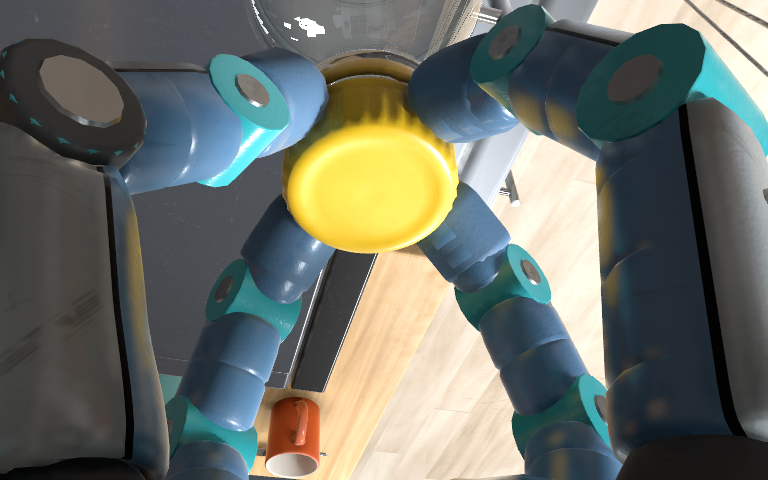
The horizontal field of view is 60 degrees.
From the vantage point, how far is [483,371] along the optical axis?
2.50 metres

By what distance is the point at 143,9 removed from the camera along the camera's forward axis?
0.31 metres

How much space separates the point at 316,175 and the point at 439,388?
253.9 cm

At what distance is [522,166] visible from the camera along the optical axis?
5.974 feet

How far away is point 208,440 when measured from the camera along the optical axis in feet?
0.36

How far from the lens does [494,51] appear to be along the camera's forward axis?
0.09m

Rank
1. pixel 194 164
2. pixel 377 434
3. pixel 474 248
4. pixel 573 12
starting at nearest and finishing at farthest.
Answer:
pixel 194 164, pixel 474 248, pixel 573 12, pixel 377 434

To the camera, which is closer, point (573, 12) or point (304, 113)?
point (304, 113)

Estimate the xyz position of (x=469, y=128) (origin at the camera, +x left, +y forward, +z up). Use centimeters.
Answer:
(-1.3, 10.5, 1.8)

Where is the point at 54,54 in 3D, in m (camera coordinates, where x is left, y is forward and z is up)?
(0.033, 0.067, 0.019)

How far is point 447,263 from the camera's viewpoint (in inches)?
4.98

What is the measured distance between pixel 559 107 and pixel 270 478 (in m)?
1.35

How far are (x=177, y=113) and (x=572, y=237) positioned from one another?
2.03 meters

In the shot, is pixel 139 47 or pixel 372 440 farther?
pixel 372 440

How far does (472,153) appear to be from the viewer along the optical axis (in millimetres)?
736

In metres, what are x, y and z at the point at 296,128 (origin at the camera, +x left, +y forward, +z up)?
(0.013, 0.102, 0.017)

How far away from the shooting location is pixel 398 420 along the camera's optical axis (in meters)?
2.73

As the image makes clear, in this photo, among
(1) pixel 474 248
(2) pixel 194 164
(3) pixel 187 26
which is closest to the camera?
(2) pixel 194 164

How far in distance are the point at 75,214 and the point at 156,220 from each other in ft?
1.21

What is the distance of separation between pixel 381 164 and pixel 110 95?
0.05 m

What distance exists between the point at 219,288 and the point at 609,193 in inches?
3.34

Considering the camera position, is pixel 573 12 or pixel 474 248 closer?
pixel 474 248

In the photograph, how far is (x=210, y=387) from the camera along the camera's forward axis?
0.12 m
